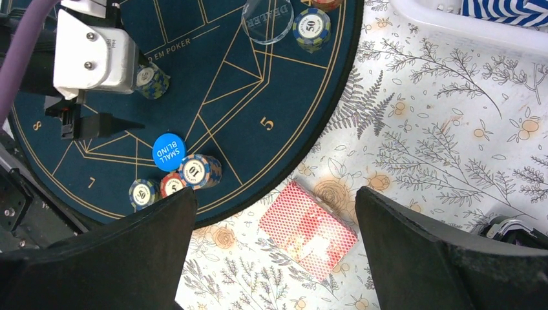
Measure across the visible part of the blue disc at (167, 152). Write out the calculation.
Physical size: about 4.9 cm
Opposite edges: (159, 168), (177, 136)
Size in the image = sqrt((177 - 159)^2 + (168 - 136)^2) = 37 px
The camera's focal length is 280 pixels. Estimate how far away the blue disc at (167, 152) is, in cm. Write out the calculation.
Distance from the camera = focal length * physical size / size in the image = 280 * 4.9 / 37 = 37.1 cm
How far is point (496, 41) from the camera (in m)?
0.183
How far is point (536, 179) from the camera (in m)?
0.260
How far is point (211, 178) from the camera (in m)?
0.323
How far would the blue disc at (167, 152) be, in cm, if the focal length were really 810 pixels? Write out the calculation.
Distance from the camera = focal length * physical size / size in the image = 810 * 4.9 / 37 = 107.3 cm
